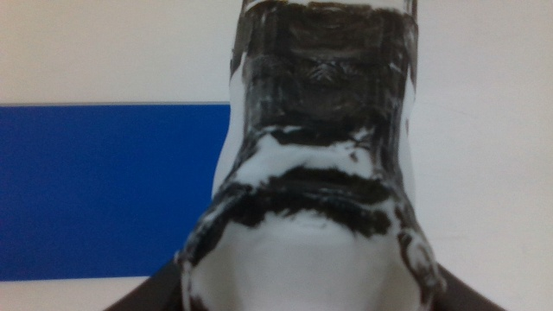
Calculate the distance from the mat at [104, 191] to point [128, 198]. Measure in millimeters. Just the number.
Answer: 14
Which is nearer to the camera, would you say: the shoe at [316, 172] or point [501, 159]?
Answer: shoe at [316, 172]
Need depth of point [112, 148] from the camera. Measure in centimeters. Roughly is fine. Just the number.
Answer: 23
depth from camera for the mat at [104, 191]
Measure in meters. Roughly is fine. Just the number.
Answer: 0.23
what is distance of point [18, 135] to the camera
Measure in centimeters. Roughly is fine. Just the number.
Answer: 23
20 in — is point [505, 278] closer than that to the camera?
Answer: yes
